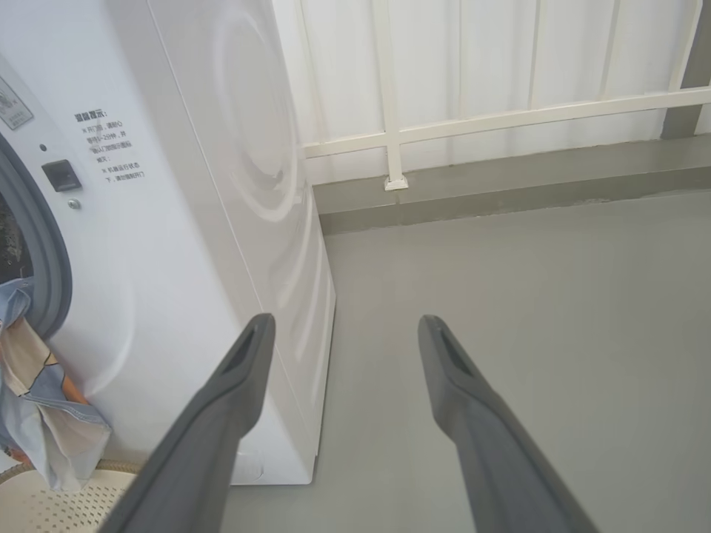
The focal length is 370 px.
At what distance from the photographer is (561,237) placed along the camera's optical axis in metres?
0.958

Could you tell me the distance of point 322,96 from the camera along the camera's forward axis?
3.682 feet

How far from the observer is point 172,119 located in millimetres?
252

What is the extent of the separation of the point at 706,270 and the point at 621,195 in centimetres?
35.4

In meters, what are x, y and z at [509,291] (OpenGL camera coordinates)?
(0.336, -0.055, -0.812)

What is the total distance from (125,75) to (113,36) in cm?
2.0

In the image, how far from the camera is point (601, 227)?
96.9 centimetres

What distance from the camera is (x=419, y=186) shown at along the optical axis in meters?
1.205

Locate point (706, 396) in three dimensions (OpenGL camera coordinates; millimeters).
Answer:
(526, -194, -536)

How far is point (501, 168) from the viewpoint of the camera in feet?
4.006

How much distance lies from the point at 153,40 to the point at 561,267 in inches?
34.33

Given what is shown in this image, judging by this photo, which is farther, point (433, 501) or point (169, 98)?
point (433, 501)

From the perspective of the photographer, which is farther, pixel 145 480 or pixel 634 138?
pixel 634 138

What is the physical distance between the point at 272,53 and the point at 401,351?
0.542 m

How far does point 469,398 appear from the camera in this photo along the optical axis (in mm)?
78

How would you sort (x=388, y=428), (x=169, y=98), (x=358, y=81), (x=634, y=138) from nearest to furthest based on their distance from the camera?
(x=169, y=98) < (x=388, y=428) < (x=358, y=81) < (x=634, y=138)

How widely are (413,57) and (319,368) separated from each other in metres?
0.921

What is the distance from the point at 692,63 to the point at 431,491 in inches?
52.20

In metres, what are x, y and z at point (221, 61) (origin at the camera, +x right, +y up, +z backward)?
(-0.126, 0.191, -0.345)

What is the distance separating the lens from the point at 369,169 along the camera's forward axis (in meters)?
1.264

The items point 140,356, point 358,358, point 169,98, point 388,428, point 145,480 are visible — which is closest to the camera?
point 145,480

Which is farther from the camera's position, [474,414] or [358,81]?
[358,81]

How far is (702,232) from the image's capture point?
0.879 metres
